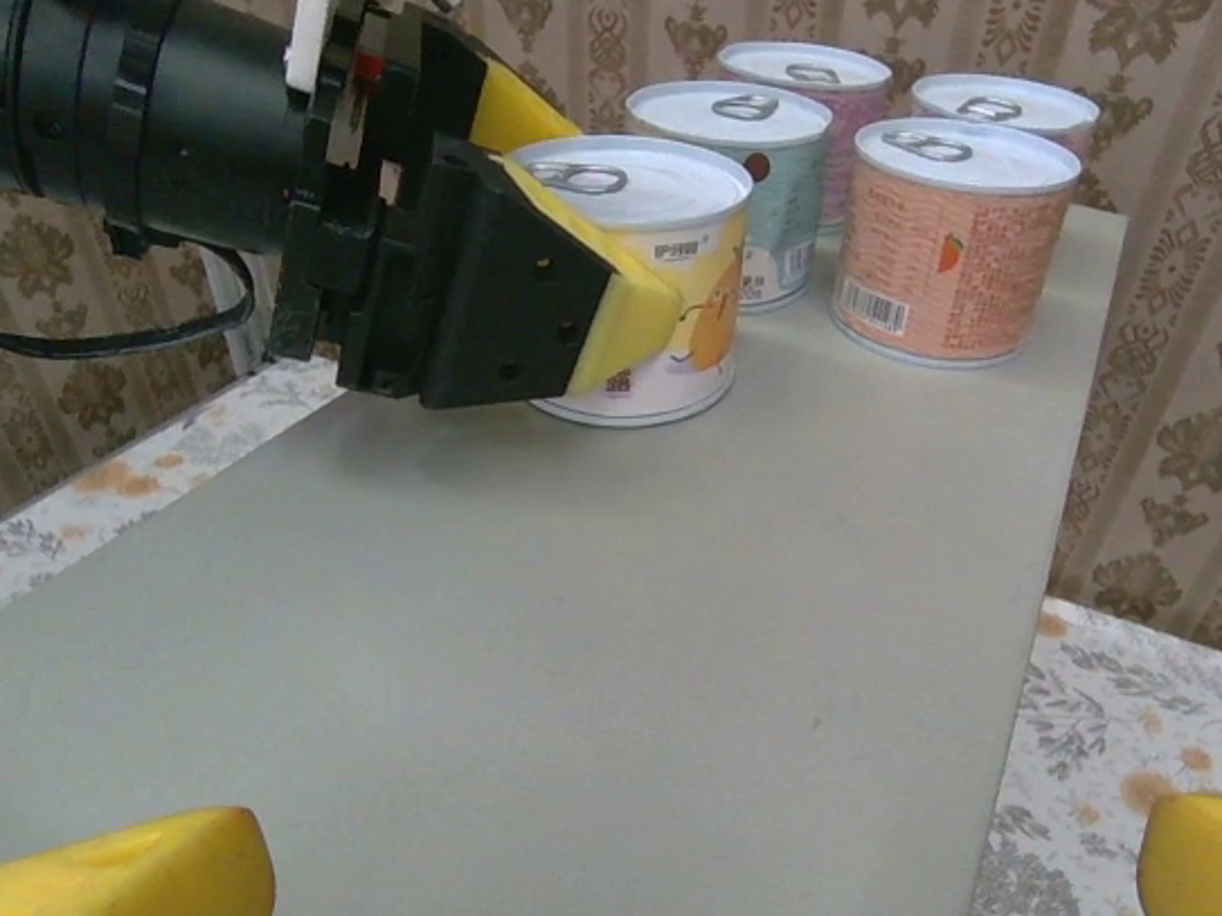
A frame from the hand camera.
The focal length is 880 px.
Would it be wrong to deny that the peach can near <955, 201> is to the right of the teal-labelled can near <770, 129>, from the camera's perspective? Yes
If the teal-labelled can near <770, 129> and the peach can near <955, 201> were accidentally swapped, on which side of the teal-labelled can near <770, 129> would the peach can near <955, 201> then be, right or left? Left
